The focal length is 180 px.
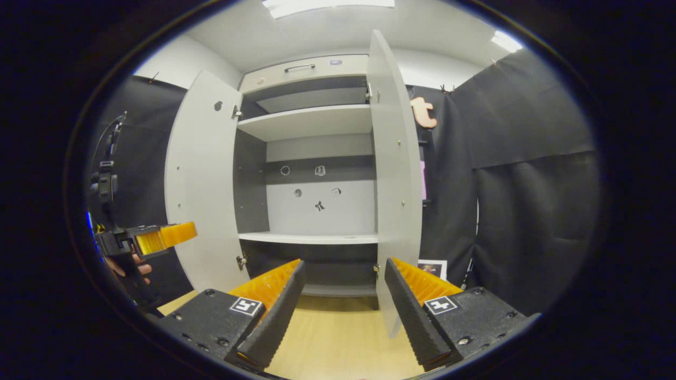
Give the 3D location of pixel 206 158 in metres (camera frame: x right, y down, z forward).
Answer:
(-0.203, -0.057, 0.203)

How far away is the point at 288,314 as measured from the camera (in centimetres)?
7.6

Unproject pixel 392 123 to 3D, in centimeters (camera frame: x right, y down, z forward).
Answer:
(5.1, -7.2, 14.6)

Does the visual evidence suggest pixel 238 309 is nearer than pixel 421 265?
Yes

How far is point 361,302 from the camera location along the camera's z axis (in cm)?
31.3

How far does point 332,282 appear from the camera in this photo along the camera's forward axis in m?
0.315

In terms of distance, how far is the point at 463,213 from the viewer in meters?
0.490

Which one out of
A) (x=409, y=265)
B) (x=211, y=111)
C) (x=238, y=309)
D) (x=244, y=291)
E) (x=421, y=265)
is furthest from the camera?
(x=421, y=265)

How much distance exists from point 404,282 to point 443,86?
32.33 inches

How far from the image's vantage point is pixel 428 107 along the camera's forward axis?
513 millimetres

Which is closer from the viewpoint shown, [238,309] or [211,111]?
[238,309]

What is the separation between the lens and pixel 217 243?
0.713 ft

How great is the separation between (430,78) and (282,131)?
689mm

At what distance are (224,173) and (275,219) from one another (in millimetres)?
207

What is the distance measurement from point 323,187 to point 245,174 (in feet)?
0.620

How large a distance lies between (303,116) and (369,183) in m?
0.232

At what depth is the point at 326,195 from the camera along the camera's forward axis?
42.1cm

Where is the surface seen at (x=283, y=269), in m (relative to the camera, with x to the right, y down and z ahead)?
(-0.042, 0.069, 0.114)

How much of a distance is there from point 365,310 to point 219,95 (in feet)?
1.831

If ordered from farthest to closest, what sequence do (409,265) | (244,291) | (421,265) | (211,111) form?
(421,265)
(211,111)
(409,265)
(244,291)

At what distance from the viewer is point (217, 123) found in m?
0.216

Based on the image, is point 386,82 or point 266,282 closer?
point 266,282

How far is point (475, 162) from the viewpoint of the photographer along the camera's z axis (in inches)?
18.01
